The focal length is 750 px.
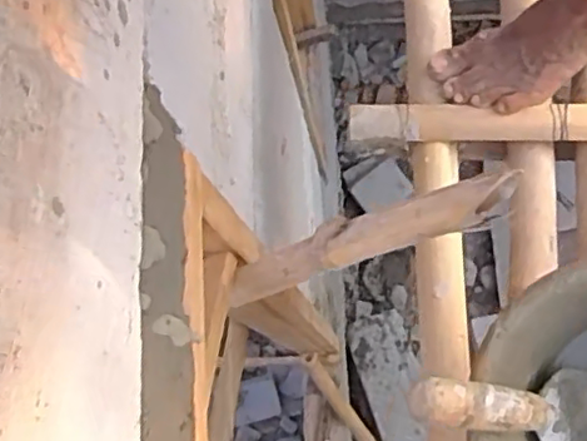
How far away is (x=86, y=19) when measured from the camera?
44.5 centimetres

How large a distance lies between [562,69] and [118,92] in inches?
20.58

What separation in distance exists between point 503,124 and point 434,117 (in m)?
0.078

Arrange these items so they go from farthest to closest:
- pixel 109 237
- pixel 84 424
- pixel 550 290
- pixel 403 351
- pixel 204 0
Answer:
pixel 403 351
pixel 204 0
pixel 550 290
pixel 109 237
pixel 84 424

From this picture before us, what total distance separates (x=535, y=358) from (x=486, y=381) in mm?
76

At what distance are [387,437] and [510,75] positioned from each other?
2236mm

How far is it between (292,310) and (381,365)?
1629 millimetres

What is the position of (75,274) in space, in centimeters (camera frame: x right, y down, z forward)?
(-11.1, 2.8, 40.0)

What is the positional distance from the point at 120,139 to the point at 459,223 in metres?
0.232

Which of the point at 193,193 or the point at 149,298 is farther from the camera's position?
the point at 193,193

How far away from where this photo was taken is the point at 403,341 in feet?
9.459

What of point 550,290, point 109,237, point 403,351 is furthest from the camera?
point 403,351

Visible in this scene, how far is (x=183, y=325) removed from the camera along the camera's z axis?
0.535m

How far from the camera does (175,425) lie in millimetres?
511

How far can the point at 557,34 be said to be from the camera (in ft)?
2.544

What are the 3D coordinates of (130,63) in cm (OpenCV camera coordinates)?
(-10.8, -10.6, 52.1)

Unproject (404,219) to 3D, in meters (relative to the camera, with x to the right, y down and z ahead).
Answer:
(0.083, 0.000, 0.548)

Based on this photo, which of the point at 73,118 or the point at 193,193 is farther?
the point at 193,193

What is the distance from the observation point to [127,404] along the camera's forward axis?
0.461 meters

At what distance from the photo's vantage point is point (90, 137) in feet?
1.438

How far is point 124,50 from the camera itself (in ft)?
1.672

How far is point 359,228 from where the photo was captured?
58.6cm
